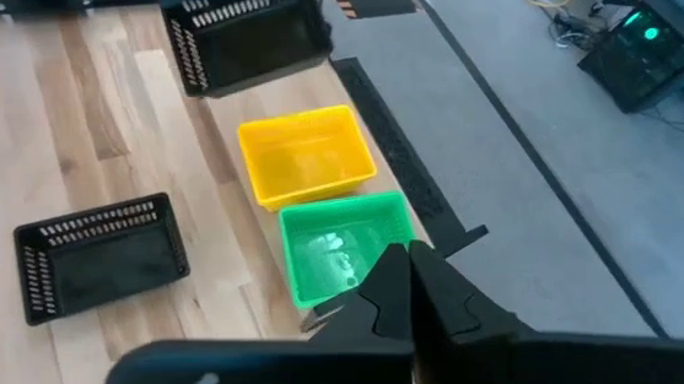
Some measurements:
What's the depth of point [607, 92] in this frame? In m, please. Return JSON.
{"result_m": 2.422}

Find the distance between point [151, 57] and the camera. In m, please. Return JSON.
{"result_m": 0.665}

Depth estimate for point [19, 75], please. In m, please. Return JSON.
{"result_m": 0.593}

How far away does point [62, 205] sit from the point where this was shot? In m, please. Return JSON.
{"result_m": 0.521}

